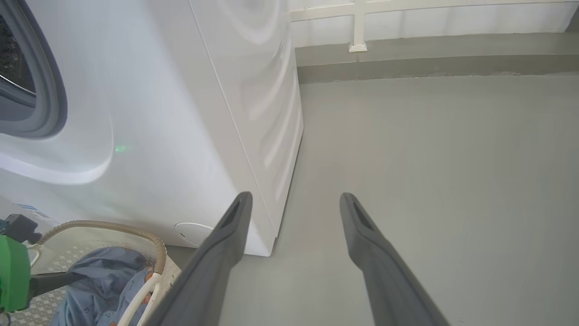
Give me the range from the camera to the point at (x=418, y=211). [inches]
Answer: Roughly 18 inches.
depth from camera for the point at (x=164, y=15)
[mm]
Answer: Somewhere near 155 millimeters.
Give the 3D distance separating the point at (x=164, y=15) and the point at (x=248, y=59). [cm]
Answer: Best guess: 14 centimeters.
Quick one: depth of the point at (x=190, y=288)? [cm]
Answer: Roughly 6 centimeters.
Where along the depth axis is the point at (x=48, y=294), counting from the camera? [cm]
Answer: About 39 centimeters from the camera.
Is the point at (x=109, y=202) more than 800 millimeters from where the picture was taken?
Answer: no
